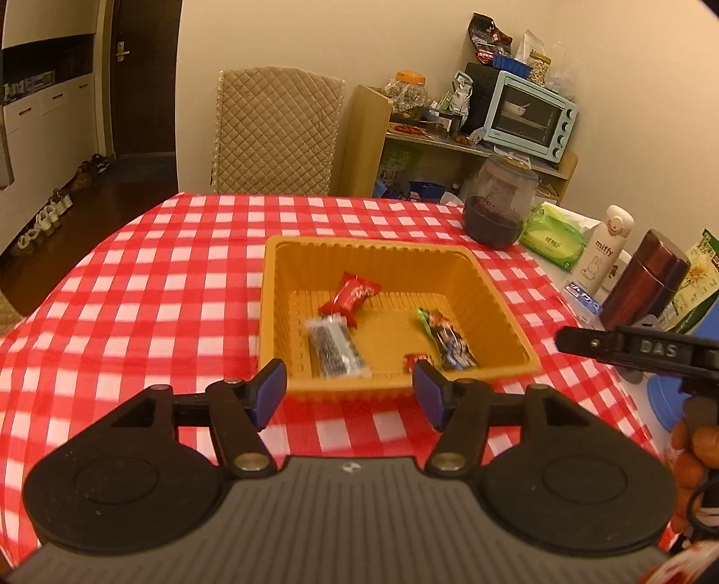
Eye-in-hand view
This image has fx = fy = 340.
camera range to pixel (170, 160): 96.1 inches
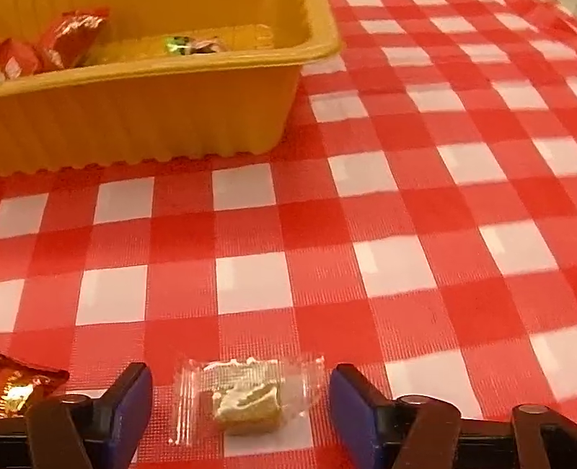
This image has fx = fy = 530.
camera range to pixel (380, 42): 13.4 inches
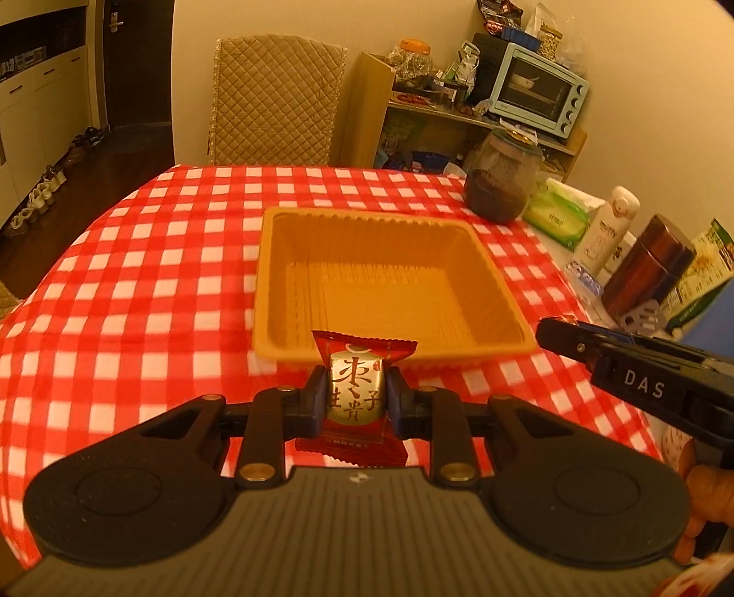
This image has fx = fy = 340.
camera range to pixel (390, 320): 15.3 inches
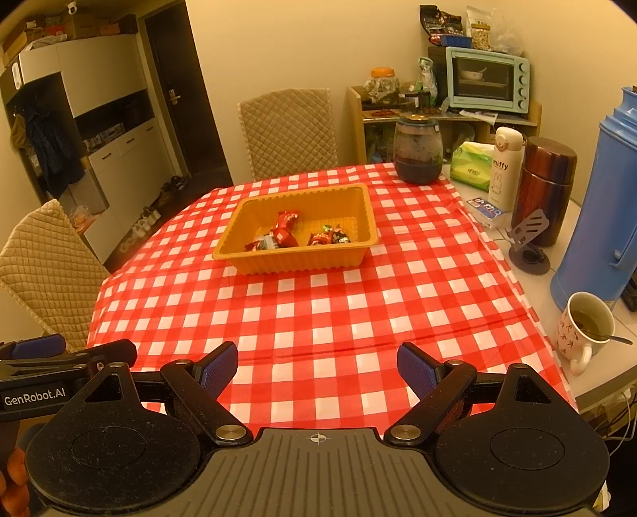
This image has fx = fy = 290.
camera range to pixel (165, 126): 105.2 inches
